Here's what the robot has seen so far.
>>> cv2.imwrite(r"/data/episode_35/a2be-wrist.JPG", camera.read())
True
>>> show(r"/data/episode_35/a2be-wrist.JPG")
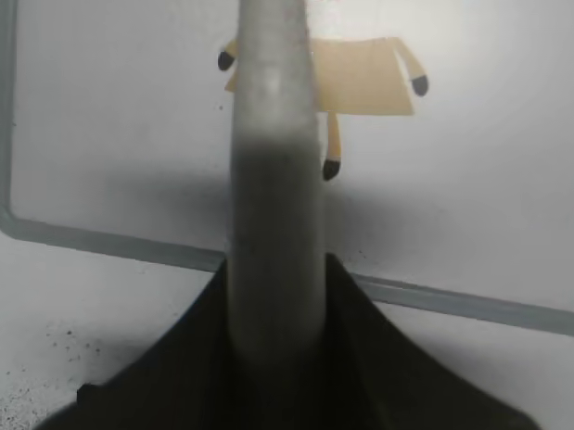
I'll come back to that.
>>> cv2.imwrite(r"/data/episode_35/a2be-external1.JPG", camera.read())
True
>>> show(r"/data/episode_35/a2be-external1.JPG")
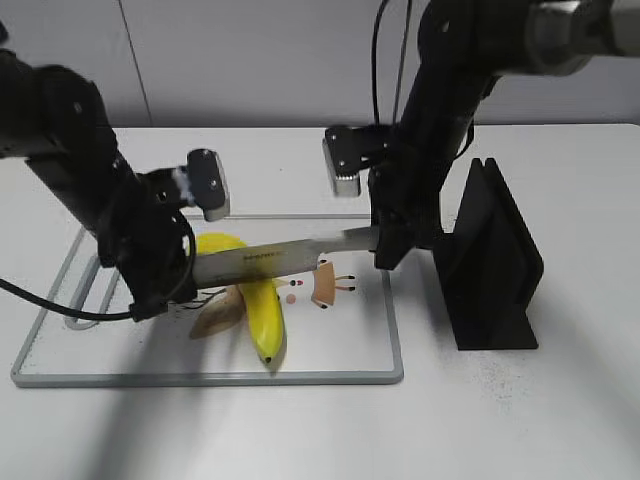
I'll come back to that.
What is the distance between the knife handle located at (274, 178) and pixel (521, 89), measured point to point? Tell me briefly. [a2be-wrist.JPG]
Measured in 3D, the distance from the knife handle located at (274, 178) to pixel (521, 89) is 0.104 meters.
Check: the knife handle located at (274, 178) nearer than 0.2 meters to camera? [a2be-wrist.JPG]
Yes.
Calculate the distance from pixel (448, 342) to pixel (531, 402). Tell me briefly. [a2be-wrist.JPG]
The direct distance between pixel (448, 342) and pixel (531, 402) works out to 0.033 meters.
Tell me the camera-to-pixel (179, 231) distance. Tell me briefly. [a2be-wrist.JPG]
Measured from the camera, pixel (179, 231) is 0.160 meters away.
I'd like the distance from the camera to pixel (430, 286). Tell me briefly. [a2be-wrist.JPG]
Pixel (430, 286) sits 0.150 meters from the camera.
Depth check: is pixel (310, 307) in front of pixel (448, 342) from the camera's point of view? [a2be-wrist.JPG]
Yes.
